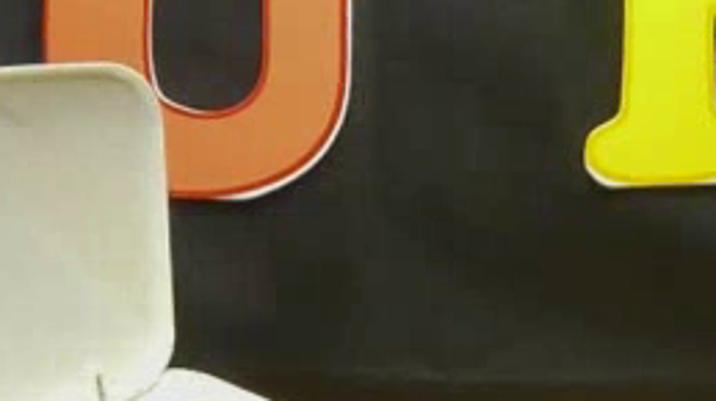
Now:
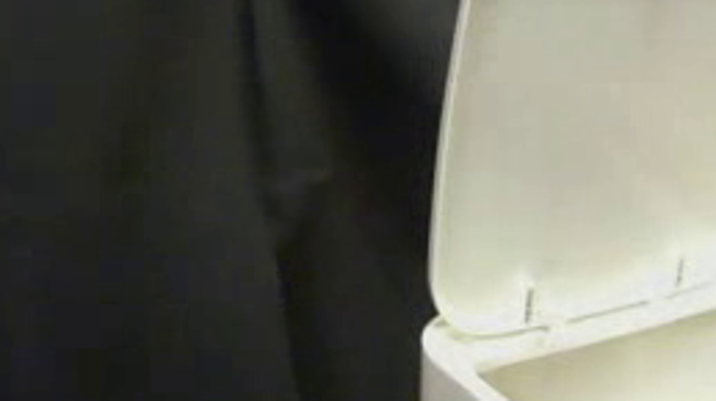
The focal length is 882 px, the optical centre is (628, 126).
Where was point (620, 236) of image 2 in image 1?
[22, 362]
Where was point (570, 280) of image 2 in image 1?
out of view
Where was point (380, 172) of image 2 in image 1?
out of view
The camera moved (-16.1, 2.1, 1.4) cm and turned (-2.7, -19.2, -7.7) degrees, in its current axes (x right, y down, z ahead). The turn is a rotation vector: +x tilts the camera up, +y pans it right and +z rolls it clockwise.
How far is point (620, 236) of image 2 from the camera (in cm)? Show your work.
In image 1: (22, 362)
Lens distortion: too large to triangulate
Depth by eye ≈ 37.3 cm
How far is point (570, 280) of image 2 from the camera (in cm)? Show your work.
In image 1: out of view, so can't triangulate
Depth by eye ≈ 36.1 cm
